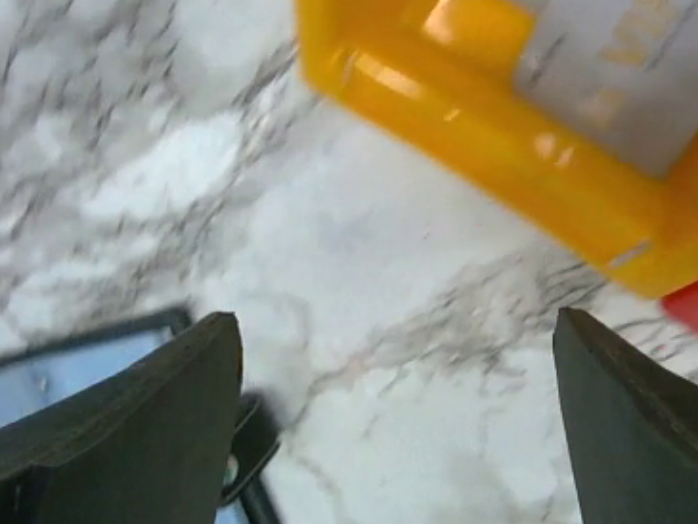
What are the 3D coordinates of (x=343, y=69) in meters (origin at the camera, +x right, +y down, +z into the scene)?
(-0.001, -0.051, 0.199)

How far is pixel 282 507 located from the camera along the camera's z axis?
312mm

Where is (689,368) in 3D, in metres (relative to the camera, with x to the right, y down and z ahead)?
(0.113, 0.035, 0.240)

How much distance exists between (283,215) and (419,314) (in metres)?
0.06

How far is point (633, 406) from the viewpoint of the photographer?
0.296ft

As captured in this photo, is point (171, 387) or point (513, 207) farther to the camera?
point (513, 207)

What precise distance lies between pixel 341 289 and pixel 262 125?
6.4 cm

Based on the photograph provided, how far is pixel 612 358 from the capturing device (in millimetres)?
109

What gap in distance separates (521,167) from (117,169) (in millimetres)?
158

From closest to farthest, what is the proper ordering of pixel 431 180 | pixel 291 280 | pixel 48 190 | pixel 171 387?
pixel 171 387 → pixel 431 180 → pixel 291 280 → pixel 48 190

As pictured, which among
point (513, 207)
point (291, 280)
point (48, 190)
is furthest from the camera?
point (48, 190)

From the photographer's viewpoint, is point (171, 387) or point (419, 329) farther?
point (419, 329)

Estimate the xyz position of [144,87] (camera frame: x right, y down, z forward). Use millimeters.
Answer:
(-72, -62, 270)

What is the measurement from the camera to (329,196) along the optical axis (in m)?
0.26

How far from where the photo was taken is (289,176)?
0.26 m

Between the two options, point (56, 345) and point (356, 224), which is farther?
point (56, 345)

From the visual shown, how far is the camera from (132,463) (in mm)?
98

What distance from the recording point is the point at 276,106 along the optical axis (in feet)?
0.84

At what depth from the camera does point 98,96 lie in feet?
0.91

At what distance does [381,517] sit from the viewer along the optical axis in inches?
11.76

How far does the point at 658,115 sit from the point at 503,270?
72 mm

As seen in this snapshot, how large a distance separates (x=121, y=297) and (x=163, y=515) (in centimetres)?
20.5
